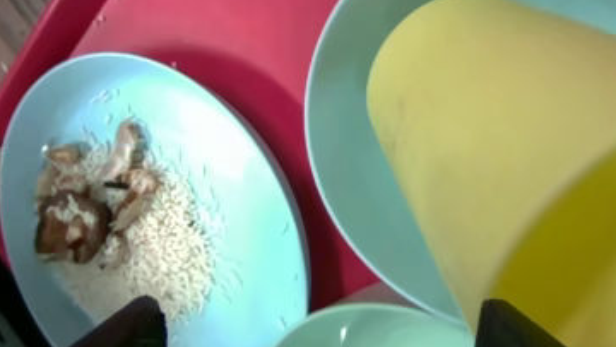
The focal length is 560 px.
the spot at pixel [365, 29] depth from viewpoint (centimeters):
18.1
range to the spot at pixel [380, 219] (centimeters):
19.7
sensor-to-spot at pixel [189, 219] distance (centimeters):
26.3
the spot at pixel [12, 45] depth value (centimeters):
29.7
estimated depth of the spot at pixel [236, 62] (centimeters):
23.7
